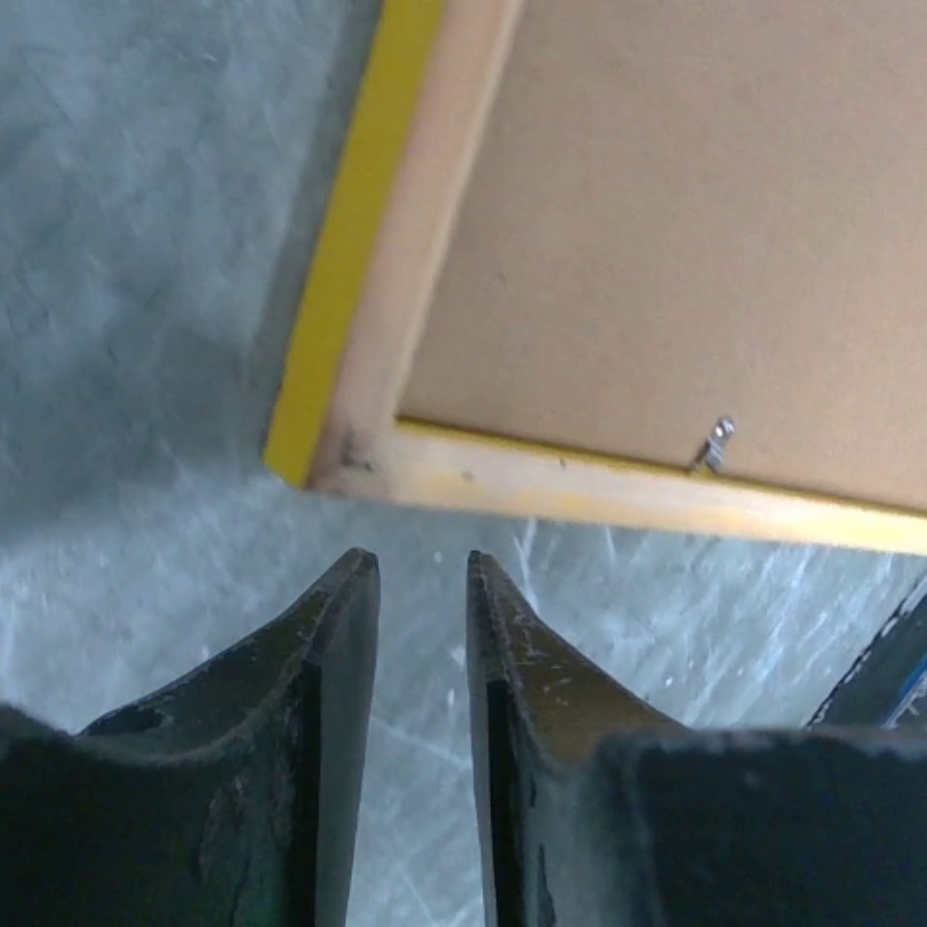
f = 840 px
<question>does the gripper's pointing line pass within 2 inches of the brown fibreboard backing</question>
<answer>No</answer>
<question>Is the brown fibreboard backing beyond where the jaws end up after a 11 inches advance along their pointing direction?</question>
<answer>No</answer>
